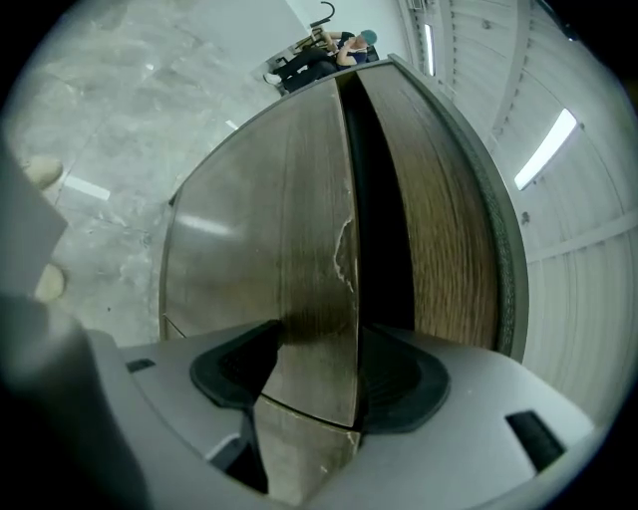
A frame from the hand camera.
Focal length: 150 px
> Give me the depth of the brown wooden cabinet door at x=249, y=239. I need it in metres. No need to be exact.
0.12
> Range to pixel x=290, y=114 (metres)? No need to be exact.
0.13
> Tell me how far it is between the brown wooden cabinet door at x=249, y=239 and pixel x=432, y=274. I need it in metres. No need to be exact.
0.13
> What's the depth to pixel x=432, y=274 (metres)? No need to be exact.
0.07
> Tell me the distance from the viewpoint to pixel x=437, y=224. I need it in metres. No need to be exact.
0.07
